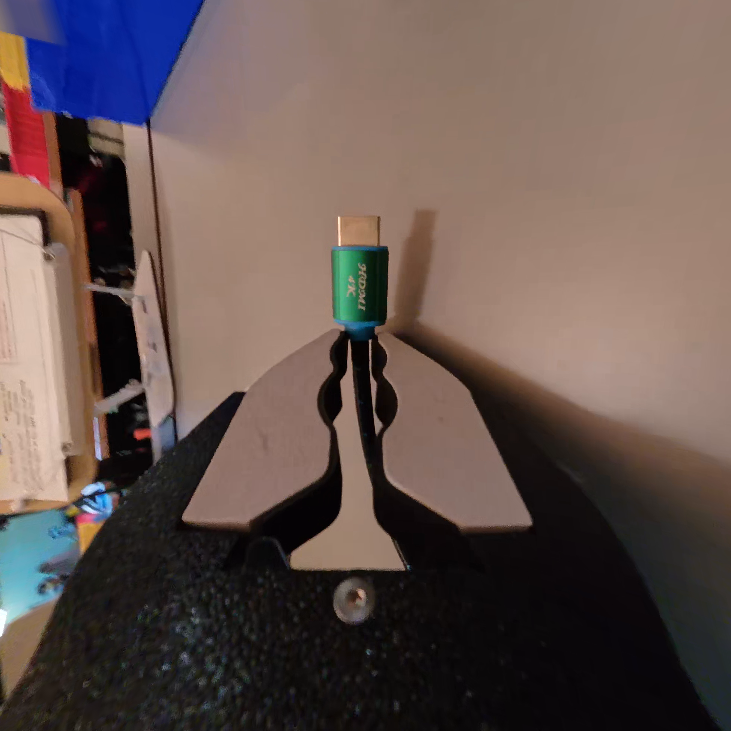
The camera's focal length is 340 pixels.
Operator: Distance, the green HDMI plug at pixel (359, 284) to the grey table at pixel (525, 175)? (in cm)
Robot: 5.7
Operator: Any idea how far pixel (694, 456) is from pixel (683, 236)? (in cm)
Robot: 4.8
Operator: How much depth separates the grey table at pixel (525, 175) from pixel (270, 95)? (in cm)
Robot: 9.7
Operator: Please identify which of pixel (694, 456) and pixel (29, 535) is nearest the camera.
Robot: pixel (694, 456)
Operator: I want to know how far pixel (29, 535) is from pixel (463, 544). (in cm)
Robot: 688.9
